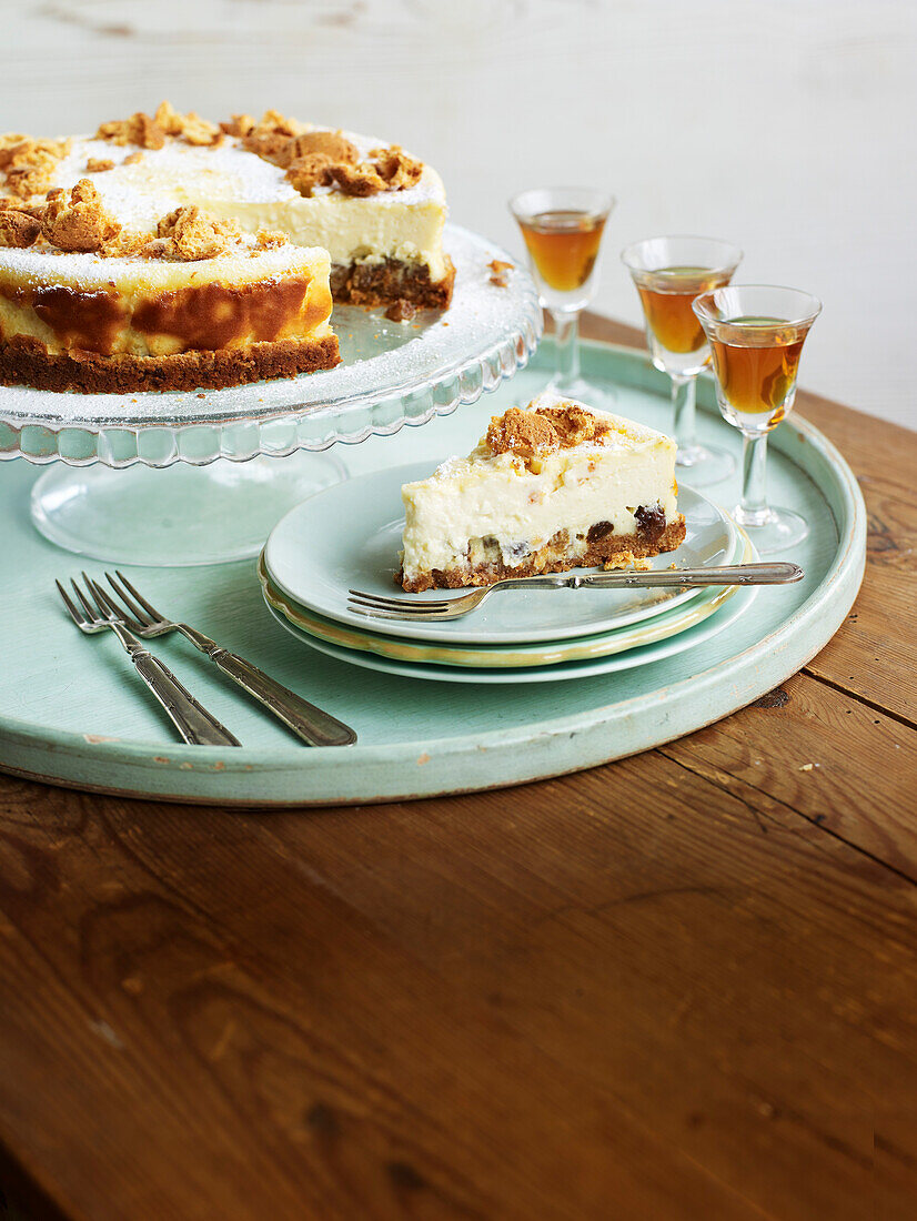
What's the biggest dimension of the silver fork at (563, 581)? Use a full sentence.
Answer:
Physically, the silver fork at (563, 581) is about 17.3 centimetres in length.
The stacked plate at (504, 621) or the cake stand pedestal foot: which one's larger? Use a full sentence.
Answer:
Physically, out of the cake stand pedestal foot and the stacked plate at (504, 621), the larger is the stacked plate.
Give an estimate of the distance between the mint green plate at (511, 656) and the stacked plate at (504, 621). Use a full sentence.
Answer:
From the mint green plate at (511, 656) to the stacked plate at (504, 621) it is 2.6 centimetres.
